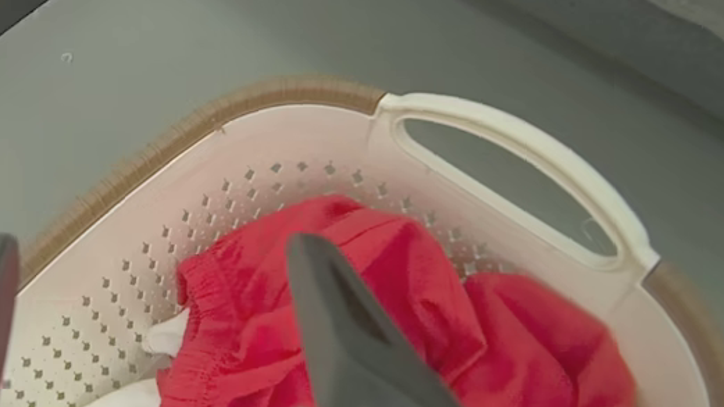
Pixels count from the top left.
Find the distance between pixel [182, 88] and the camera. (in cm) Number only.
48.1
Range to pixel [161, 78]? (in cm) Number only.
48.4
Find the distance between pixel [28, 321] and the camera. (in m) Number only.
0.262
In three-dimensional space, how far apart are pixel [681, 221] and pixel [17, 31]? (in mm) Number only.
482
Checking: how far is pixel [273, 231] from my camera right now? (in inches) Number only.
12.1
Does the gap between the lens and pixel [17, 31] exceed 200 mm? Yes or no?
Yes
